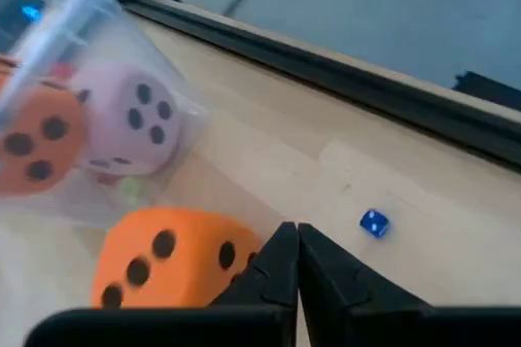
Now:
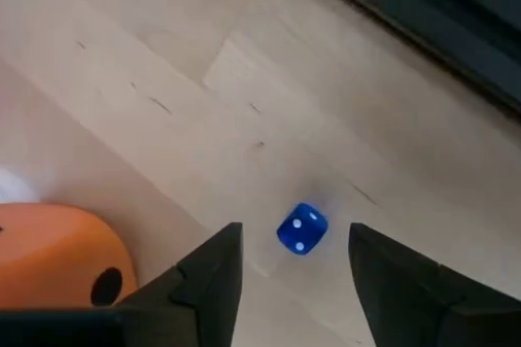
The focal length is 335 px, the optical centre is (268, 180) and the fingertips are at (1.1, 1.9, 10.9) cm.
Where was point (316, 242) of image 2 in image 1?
[384, 226]
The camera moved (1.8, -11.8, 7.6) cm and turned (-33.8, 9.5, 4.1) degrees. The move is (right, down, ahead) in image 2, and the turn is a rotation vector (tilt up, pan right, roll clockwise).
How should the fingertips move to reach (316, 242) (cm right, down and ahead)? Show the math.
In image 1: (384, 226)
Lens distortion: small
With the camera's turn undone = (384, 226) rotated by (33.8, -9.5, -4.1) degrees = (328, 12)
Parallax in y = 12 - 242 = -230 px
Pixels from centre = 12 - 180 = -168 px
Depth = (focal length * move down - pixels from centre * move ahead) / parallax = (335 * (-11.8) - (-168) * 7.6) / (-230) = (-3953 - (-1276.8)) / (-230) = -2676.2 / (-230) = 11.6 cm
Right of the camera = (x - centre x) * depth / focal length = (316 - 268) * 11.6 / 335 = 1.7 cm
Down from the camera = (y - centre y) * depth / focal length = (242 - 180) * 11.6 / 335 = 2.1 cm
Offset = (right, down, depth) - fingertips = (1.7, 2.1, 11.6) - (1.1, 1.9, 10.9) = (0.6, 0.2, 0.7) cm
Between the fingers? maybe
